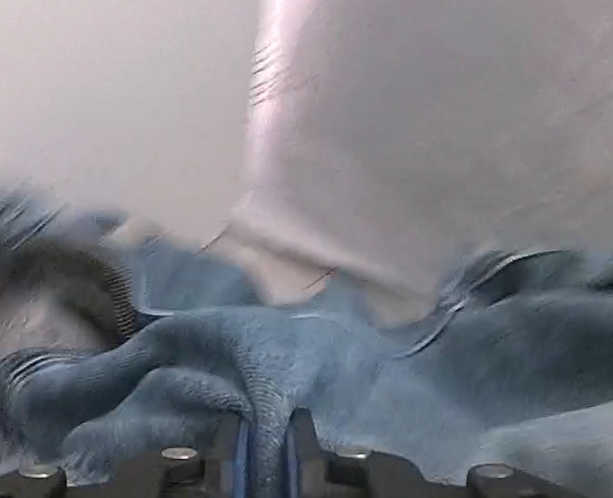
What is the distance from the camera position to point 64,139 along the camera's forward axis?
13.53 inches

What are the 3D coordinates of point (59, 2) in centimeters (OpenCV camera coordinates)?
(-12.3, -12.6, 29.1)

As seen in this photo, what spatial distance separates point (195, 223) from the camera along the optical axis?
1.602 feet

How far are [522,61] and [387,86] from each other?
94mm

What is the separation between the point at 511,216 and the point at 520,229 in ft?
0.033

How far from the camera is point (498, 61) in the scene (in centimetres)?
34.2

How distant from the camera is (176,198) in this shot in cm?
45.1

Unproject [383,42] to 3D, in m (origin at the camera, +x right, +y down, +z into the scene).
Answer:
(0.049, -0.129, 0.384)

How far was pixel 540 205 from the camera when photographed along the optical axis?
36.7 centimetres

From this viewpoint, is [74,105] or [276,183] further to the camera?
[276,183]

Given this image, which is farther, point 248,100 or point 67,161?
point 248,100

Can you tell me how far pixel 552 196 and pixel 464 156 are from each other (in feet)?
0.200

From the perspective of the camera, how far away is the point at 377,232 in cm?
45.4

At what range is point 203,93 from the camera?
0.419 meters

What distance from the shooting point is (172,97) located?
1.313 ft

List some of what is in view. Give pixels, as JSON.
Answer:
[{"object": "blue denim garment", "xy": [531, 370]}]

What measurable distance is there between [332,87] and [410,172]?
0.077 m

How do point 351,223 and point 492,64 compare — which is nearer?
point 492,64
